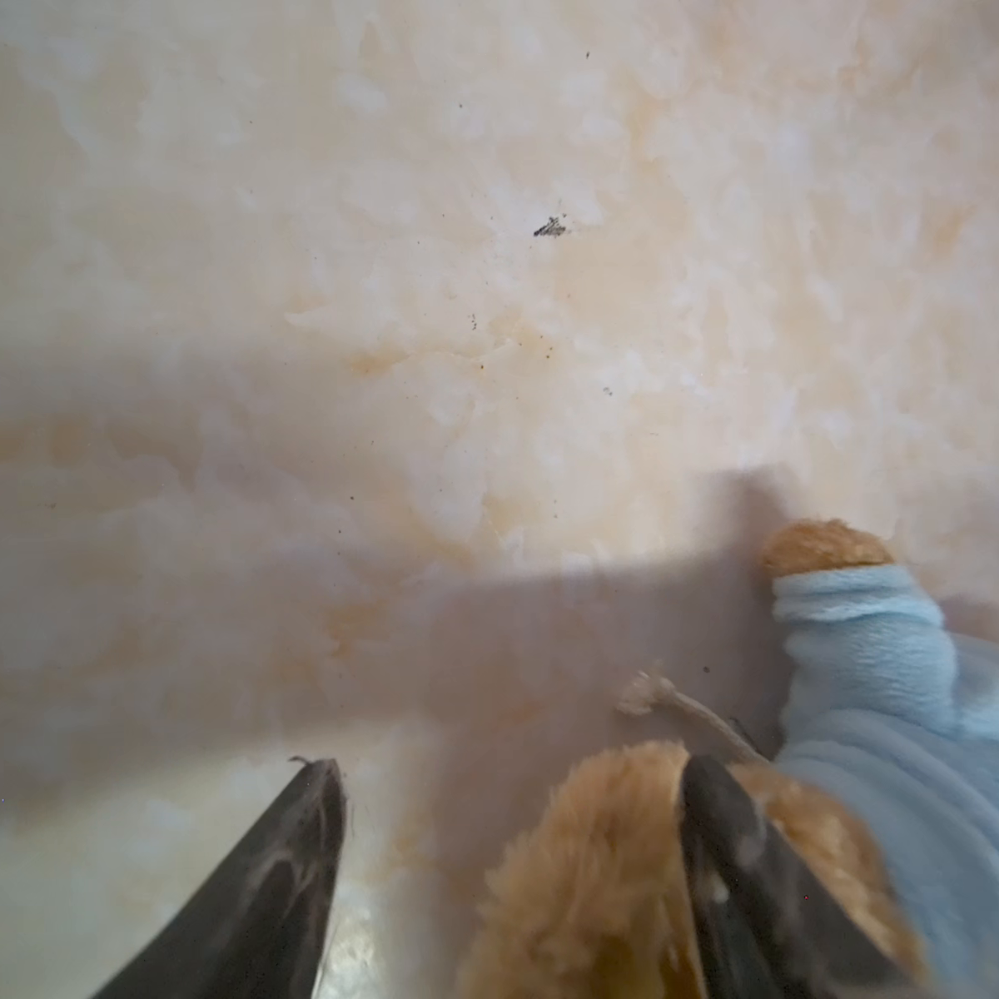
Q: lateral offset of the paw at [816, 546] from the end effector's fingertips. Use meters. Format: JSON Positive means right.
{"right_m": 0.108}
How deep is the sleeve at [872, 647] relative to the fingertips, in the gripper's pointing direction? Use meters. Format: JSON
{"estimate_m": 0.065}
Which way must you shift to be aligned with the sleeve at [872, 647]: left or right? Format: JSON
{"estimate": "right"}
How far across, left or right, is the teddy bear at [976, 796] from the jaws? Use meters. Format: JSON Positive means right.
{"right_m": 0.112}
